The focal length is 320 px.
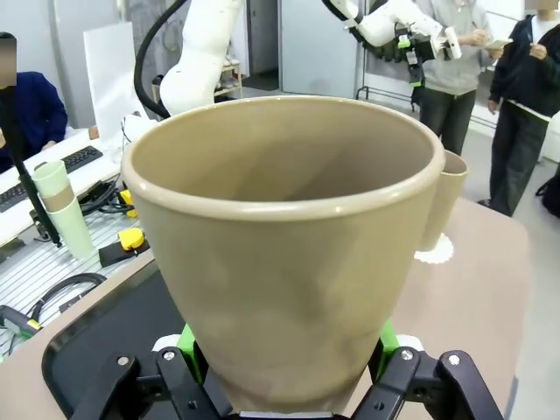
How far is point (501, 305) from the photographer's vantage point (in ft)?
1.305

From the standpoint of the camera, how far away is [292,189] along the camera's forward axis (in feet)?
0.418

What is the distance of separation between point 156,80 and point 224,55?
2.452 metres

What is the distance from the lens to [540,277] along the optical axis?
4.930ft

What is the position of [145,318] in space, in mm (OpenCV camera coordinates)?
(-191, 137, 404)

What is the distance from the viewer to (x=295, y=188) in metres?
0.127

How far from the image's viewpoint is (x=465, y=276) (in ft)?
1.481

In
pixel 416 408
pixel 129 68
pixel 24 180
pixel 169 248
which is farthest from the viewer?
pixel 129 68

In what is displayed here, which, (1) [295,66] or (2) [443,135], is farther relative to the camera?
(1) [295,66]

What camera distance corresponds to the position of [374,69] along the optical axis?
3729mm

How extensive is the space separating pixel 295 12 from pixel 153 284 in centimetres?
427.1

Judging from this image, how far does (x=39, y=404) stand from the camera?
276 millimetres

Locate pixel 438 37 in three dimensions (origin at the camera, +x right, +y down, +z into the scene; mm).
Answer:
(376, -439, 608)

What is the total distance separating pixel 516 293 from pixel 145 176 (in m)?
0.554

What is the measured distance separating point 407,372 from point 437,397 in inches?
0.66

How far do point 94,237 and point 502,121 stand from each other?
2.313 meters

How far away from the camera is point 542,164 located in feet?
8.845

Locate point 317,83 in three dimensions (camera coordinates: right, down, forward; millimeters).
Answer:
(488, -1899, 4129)

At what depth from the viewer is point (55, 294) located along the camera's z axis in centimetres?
60.4

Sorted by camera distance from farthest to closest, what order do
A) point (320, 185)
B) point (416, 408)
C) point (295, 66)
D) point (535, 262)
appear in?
point (295, 66), point (535, 262), point (416, 408), point (320, 185)

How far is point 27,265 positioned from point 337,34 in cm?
408.0

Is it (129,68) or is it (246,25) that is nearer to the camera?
(129,68)

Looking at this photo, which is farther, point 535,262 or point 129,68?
point 535,262
